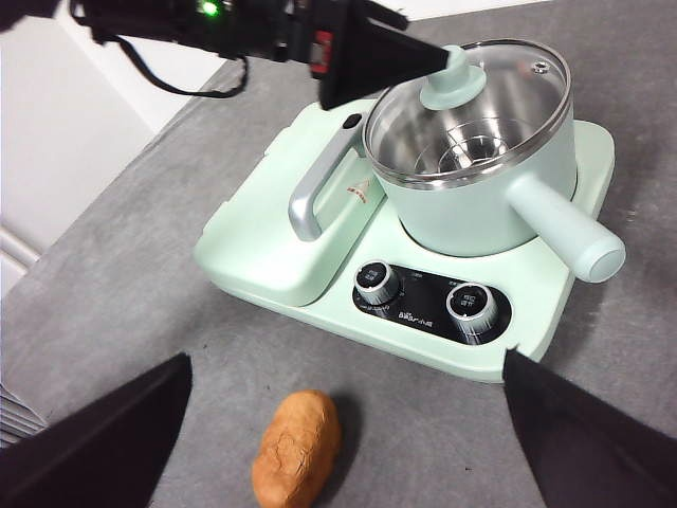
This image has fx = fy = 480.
Between the flat mint green griddle @ <276, 238> and the orange-brown potato @ <298, 448>, the nearer to the camera turns out to be the orange-brown potato.
From the lens, the mint green small steamer @ <476, 202> is about 33.3 centimetres away.
Depth comparison of point <601, 232> and point <468, 410>: the farther is point <468, 410>.
Of point <8, 25> and point <315, 106>, the camera is closer to point <8, 25>.
